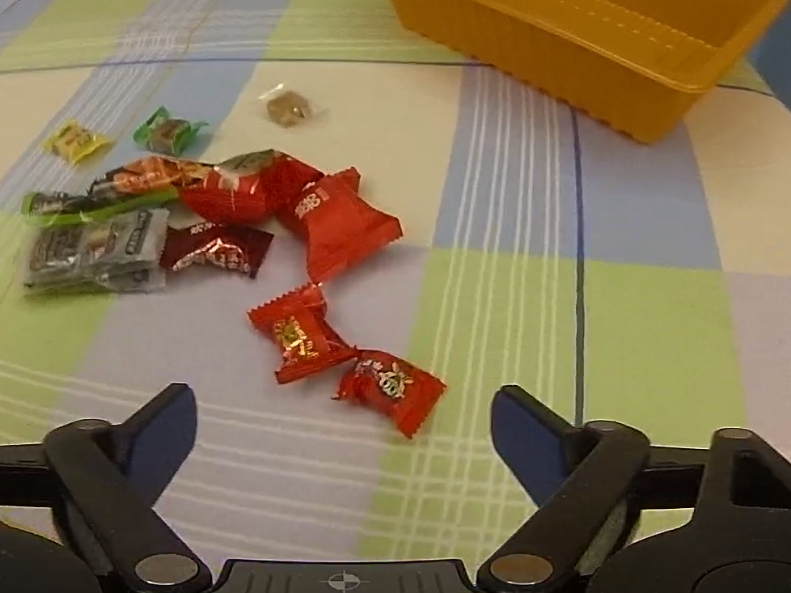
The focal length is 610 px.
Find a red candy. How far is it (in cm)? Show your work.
Location: (391, 385)
Edge pixels: (350, 367), (430, 411)
Size in pixels = √((430 − 350)² + (411 − 367)²) = 91 px
Real size ≈ 3.5 cm
Depth = focal length × real size / size in pixels = 610 × 3.5 / 91 = 23.5 cm
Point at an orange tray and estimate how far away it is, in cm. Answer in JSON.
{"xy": [625, 24], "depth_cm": 42.2}
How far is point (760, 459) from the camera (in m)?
0.07
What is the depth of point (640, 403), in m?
0.22
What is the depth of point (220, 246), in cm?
28.4
